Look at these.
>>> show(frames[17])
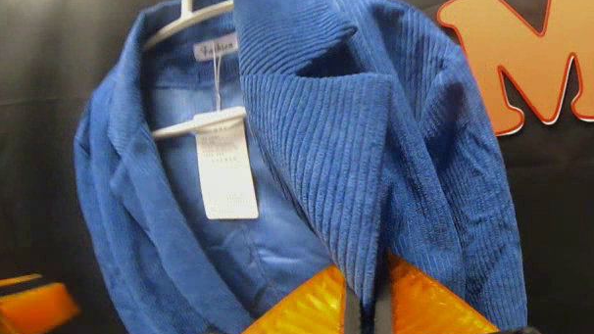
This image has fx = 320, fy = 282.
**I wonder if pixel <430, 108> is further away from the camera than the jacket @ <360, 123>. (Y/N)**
Y

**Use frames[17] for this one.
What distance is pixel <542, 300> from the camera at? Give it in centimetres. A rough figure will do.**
46

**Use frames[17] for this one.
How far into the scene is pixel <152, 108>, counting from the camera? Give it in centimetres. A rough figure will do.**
25

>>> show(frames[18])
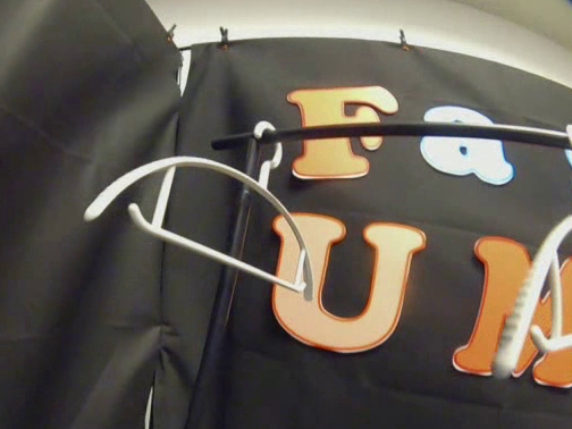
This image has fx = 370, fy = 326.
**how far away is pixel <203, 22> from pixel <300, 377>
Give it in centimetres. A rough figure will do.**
128

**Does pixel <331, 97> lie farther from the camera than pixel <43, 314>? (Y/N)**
Y

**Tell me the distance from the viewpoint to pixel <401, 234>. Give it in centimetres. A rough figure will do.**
74

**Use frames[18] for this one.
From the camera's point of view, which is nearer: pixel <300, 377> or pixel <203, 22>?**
pixel <300, 377>

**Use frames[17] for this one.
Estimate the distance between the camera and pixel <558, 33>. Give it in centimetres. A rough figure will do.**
34

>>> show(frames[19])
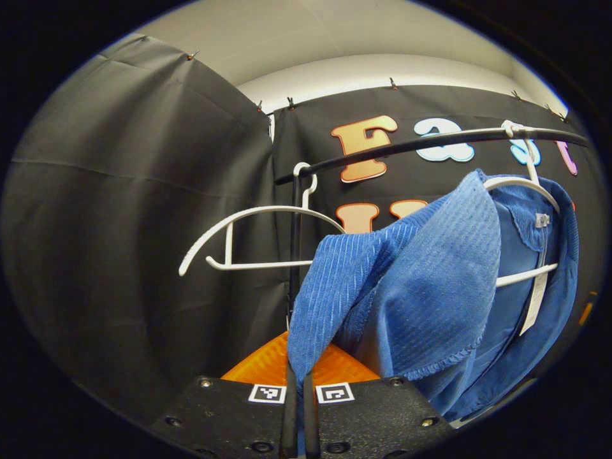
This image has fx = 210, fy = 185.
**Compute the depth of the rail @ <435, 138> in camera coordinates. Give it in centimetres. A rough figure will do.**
18

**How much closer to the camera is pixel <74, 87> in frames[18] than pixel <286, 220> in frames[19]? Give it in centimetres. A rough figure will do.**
29

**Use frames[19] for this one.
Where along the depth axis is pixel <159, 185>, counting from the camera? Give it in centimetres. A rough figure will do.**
41

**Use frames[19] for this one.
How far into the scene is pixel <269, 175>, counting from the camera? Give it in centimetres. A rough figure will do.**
93

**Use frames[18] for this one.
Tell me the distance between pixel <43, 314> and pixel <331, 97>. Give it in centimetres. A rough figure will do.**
87

